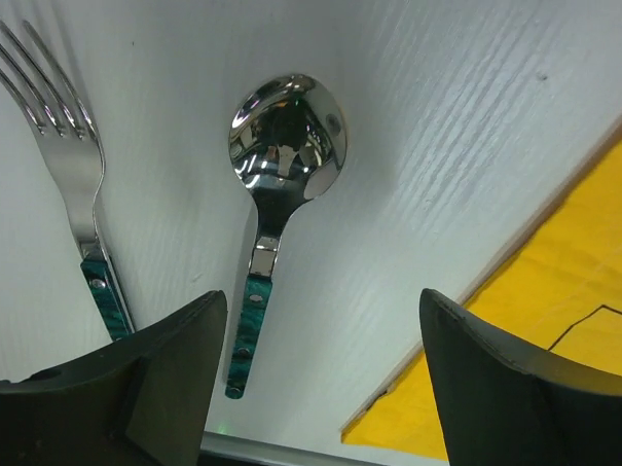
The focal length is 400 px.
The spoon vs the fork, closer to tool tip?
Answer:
the spoon
